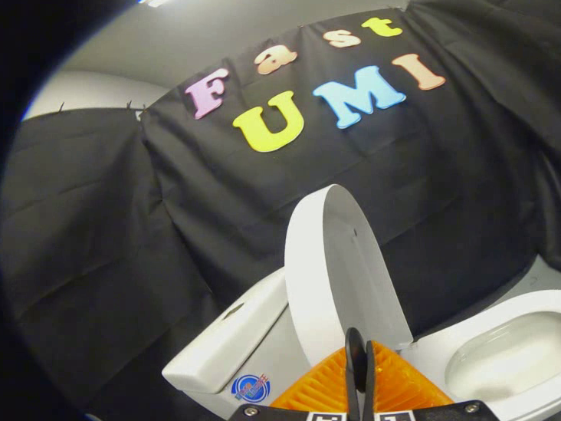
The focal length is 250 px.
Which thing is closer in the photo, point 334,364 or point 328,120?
point 334,364

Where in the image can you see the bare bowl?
[512, 353]

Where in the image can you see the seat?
(558,315)

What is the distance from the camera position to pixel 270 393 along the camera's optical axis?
222 mm

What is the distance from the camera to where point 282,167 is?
1.05 metres

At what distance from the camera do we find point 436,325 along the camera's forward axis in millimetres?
845

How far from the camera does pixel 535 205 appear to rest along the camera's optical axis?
0.71 metres

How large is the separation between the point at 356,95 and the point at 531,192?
0.97 meters

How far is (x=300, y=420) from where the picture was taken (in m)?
0.06

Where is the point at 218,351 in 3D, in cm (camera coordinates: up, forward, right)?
(-16.8, 23.3, -8.2)

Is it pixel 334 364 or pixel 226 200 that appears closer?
pixel 334 364

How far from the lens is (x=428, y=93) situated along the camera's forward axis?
908 millimetres

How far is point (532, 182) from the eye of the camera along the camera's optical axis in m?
0.70

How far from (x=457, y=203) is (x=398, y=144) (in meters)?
0.38

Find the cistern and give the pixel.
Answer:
(228, 338)

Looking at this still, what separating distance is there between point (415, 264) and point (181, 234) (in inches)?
40.78

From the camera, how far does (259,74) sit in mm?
1125

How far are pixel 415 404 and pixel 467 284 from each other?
1.10m

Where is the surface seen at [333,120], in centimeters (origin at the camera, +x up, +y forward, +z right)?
(45.2, 101.2, 19.9)

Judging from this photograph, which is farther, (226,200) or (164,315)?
(226,200)
